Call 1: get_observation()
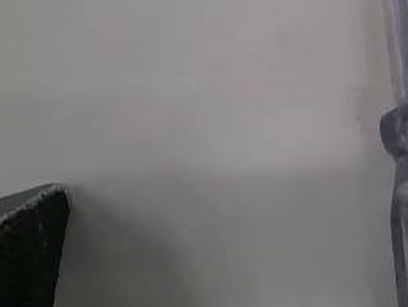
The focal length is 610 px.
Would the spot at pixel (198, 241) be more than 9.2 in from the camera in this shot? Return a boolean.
false
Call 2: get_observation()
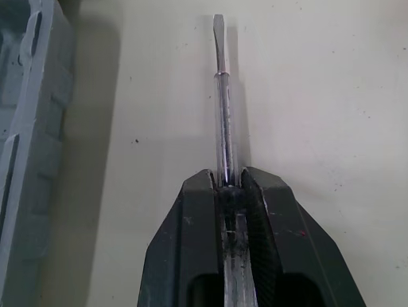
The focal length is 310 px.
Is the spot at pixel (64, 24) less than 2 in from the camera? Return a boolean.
false
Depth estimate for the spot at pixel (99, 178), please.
roughly 4.1 in
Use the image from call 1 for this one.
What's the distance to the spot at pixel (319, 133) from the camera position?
roughly 4.1 in
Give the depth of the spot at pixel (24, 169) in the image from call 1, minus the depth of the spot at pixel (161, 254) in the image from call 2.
1.6 in
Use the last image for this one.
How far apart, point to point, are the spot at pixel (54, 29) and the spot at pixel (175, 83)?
roughly 1.7 in
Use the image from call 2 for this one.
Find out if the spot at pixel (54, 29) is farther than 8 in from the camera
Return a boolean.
false
